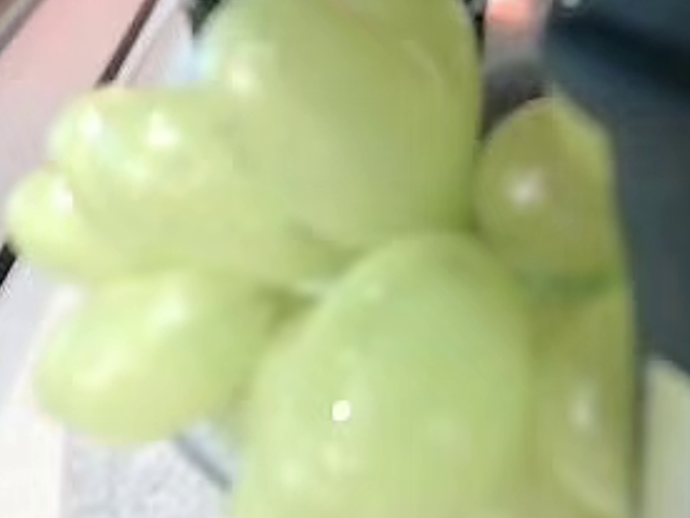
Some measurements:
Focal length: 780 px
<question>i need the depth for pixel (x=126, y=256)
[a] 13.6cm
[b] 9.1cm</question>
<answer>a</answer>
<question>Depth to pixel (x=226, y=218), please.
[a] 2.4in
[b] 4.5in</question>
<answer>b</answer>
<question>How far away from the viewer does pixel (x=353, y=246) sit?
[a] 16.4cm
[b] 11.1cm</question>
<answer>b</answer>
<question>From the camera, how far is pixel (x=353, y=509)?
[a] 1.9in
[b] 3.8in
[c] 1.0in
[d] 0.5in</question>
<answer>b</answer>
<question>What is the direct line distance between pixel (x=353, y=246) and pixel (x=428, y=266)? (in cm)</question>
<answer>1.1cm</answer>
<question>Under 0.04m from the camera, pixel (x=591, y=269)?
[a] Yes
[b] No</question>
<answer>b</answer>
